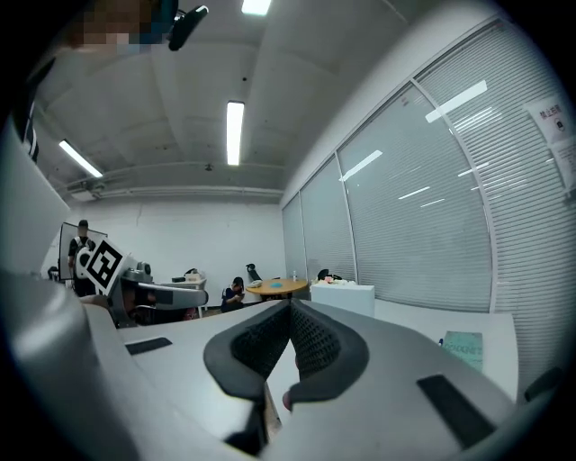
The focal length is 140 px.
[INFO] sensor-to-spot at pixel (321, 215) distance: 1.9 m
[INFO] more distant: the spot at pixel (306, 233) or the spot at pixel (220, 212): the spot at pixel (220, 212)
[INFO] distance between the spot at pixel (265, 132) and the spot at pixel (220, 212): 2.2 m
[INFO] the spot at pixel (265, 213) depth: 3.6 m
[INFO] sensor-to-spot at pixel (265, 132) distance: 2.5 m
